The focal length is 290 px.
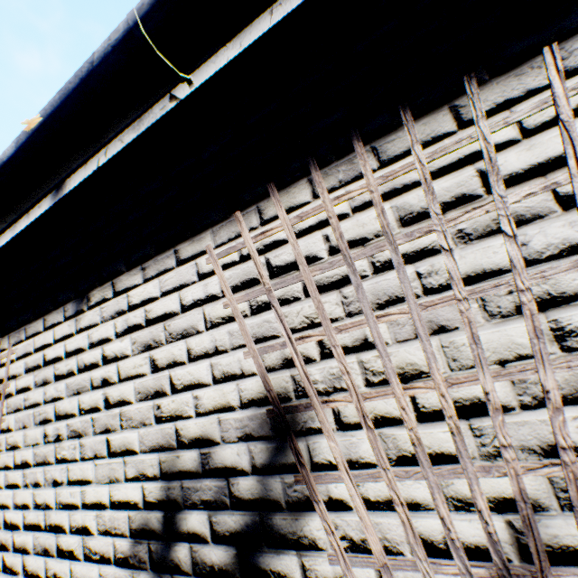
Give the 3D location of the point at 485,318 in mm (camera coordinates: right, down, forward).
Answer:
(555, 83, 817)

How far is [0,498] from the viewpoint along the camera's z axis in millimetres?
1935

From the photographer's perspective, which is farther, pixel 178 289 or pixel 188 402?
pixel 178 289

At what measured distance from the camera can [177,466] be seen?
1.27m

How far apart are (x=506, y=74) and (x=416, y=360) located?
906 mm

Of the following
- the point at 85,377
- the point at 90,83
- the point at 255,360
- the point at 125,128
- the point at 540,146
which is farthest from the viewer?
the point at 85,377

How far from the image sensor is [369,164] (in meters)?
1.03

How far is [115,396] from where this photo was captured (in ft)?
4.99

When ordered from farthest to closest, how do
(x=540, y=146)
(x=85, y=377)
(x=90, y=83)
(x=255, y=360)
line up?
(x=85, y=377) → (x=90, y=83) → (x=255, y=360) → (x=540, y=146)

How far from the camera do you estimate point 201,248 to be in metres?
1.37

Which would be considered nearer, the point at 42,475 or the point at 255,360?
the point at 255,360

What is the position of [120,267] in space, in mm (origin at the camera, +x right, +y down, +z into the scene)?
(-959, -121, 1646)

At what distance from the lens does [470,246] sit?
856 mm

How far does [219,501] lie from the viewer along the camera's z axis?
1143 millimetres

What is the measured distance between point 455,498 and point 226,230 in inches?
48.6

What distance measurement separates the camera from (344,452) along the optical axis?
95 centimetres

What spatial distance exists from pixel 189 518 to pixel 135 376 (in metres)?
0.69

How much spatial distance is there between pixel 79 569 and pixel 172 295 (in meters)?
1.49

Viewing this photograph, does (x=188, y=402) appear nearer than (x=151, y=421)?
Yes

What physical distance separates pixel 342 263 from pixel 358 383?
1.34ft

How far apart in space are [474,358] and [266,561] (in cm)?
100

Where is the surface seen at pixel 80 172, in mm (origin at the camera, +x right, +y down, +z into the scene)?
(-1213, -682, 1685)

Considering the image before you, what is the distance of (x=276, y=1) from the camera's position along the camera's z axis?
1075 millimetres
